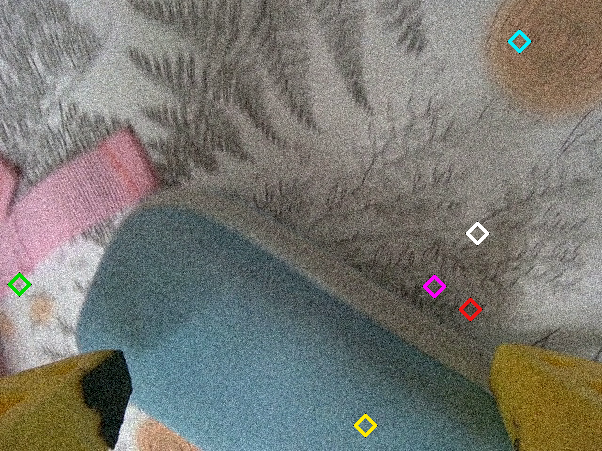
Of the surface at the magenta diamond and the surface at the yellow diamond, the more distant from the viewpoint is the surface at the magenta diamond.
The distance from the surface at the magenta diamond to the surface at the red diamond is 1.4 cm.
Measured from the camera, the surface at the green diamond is 17.1 cm away.
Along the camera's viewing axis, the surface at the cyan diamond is 10.3 cm out.
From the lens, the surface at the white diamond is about 11.6 cm away.
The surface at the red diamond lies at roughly 12.2 cm from the camera.
